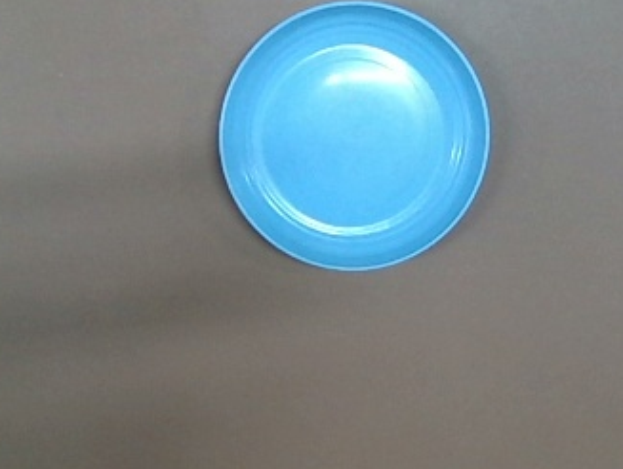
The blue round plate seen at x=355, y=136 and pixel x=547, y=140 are 147 millimeters apart.
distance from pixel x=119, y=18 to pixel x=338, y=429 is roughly 370 millimeters
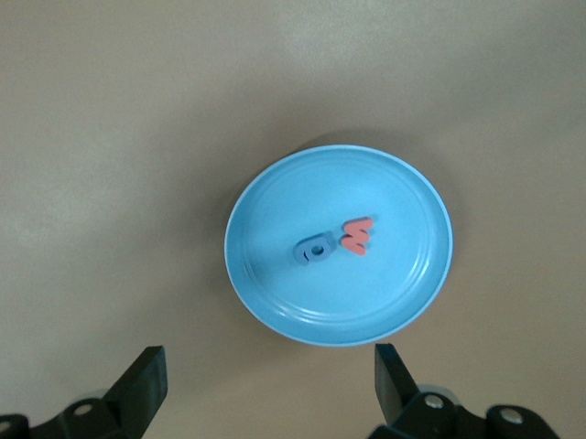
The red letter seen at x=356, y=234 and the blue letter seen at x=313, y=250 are 42 millimeters apart.
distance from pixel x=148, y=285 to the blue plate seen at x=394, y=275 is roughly 243 millimeters
